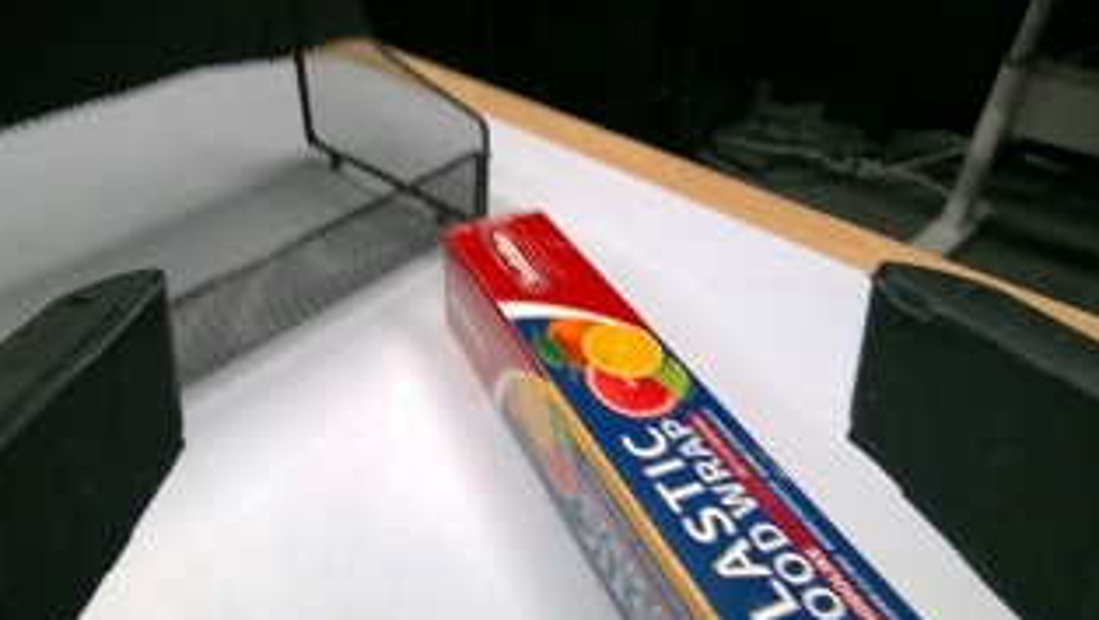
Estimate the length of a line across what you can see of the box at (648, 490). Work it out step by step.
True size ≈ 6.9 cm
Opposite edges: (584, 550), (729, 417)
Apparent size = √((729 − 584)² + (550 − 417)²) = 197 px
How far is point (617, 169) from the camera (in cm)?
51.8
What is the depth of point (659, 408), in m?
0.266
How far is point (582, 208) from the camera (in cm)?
47.9
